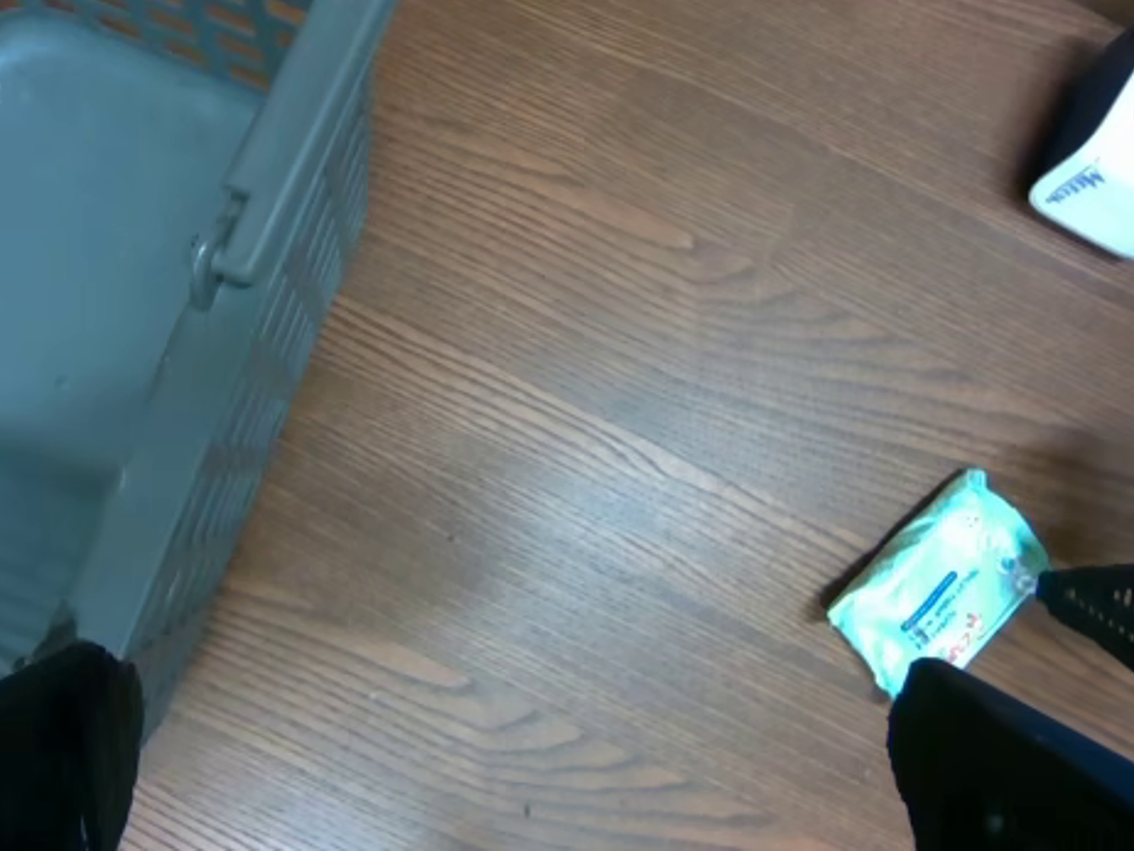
If air were blown at the small teal packet seen at 938,592 from the outside inward toward the photo's middle, which way would the small teal packet seen at 938,592 be pushed, right or left? Answer in JSON.
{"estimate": "left"}
Suppose I mirror this picture across its horizontal axis. Would the small teal packet seen at 938,592 then appear on the left or right? Answer in JSON.
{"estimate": "right"}
